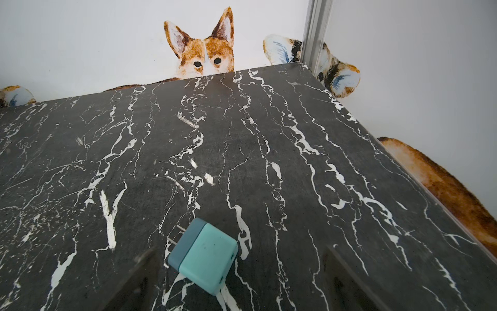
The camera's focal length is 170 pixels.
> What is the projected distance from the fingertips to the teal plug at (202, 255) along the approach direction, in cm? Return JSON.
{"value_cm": 3.3}
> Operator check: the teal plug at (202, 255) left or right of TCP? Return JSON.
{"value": "left"}
